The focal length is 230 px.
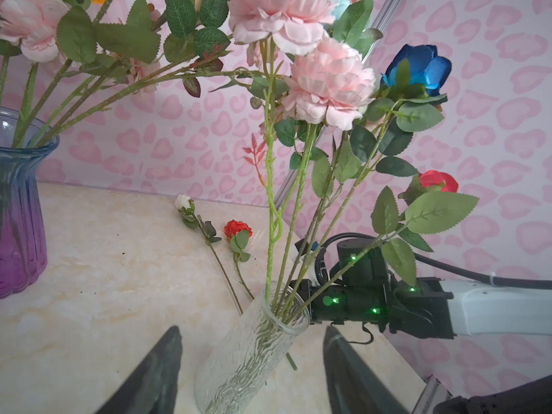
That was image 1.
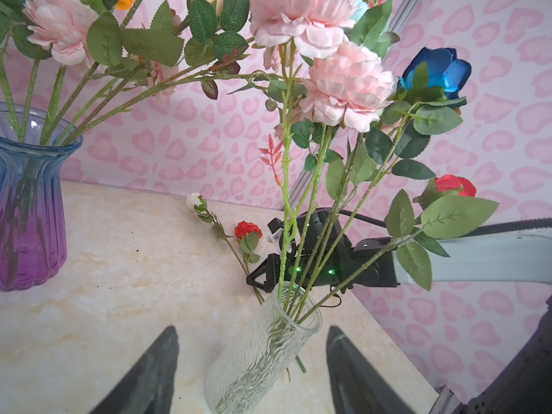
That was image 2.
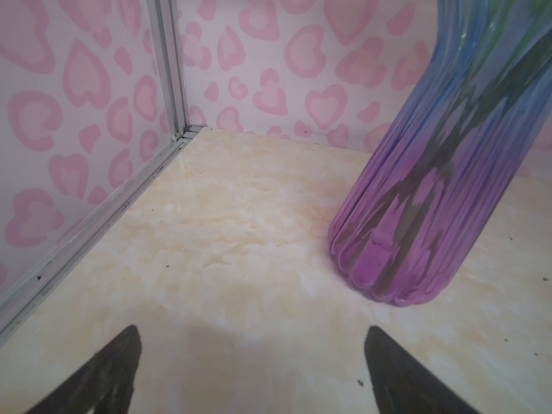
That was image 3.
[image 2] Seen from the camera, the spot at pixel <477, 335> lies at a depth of 656 millimeters.
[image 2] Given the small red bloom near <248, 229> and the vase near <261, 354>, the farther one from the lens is the small red bloom.
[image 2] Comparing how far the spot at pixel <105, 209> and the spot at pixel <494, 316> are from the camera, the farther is the spot at pixel <494, 316>.
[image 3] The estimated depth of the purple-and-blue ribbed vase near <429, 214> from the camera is 173 millimeters.
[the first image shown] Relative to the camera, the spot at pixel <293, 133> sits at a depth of 295 millimeters.
